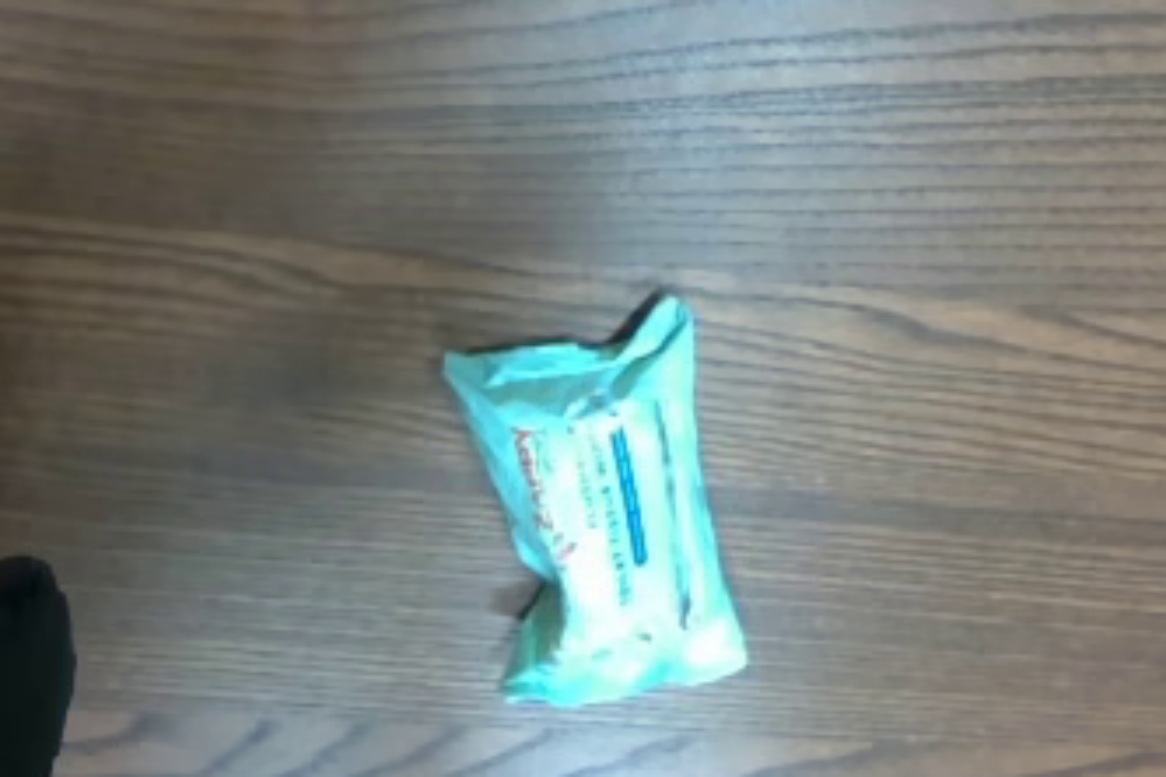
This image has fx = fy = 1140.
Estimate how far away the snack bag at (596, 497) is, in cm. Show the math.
Physical size ~ 11.4 cm
Opposite edges: (568, 345), (633, 692)
Apparent size = sqrt((633 - 568)**2 + (692 - 345)**2) = 353 px
Distance = focal length * physical size / apparent size = 1140 * 11.4 / 353 = 36.8 cm
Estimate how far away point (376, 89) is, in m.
0.357
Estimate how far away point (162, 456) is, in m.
0.363
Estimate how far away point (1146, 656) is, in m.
0.420
